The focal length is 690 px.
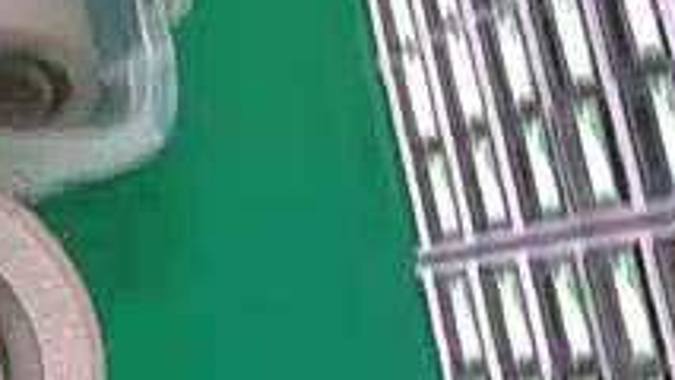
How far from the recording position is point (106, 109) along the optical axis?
0.916 ft

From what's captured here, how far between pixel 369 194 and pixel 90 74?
32.3cm

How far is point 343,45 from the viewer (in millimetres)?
574

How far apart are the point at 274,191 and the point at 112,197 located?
0.127 metres

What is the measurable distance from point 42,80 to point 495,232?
36.2cm

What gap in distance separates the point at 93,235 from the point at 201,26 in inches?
6.90

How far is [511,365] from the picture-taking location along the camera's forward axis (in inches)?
20.26

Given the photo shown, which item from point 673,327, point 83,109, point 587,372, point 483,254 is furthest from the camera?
point 483,254

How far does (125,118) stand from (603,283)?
332 millimetres

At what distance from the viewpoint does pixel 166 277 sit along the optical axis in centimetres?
41.0

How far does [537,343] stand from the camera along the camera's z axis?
19.66 inches

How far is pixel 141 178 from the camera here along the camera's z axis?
413 mm

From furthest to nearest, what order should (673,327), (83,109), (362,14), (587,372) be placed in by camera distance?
1. (362,14)
2. (587,372)
3. (673,327)
4. (83,109)

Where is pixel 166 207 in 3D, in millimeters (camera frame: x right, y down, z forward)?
(-108, 11, 421)

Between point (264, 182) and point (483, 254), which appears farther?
point (483, 254)

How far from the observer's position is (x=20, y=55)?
0.231m

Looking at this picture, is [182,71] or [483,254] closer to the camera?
[182,71]

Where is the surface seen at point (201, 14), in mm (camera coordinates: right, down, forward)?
(-97, -124, 478)

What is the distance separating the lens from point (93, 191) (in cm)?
38.8

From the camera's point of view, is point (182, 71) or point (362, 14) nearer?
point (182, 71)

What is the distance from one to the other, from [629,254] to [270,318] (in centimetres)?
22.8

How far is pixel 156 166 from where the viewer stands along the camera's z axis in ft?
1.389

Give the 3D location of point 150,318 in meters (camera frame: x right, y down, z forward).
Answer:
(-0.112, 0.077, 0.395)
